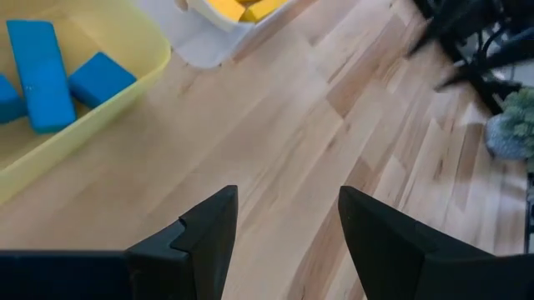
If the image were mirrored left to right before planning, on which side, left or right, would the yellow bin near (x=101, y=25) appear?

right

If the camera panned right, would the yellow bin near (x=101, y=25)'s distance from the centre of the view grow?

yes

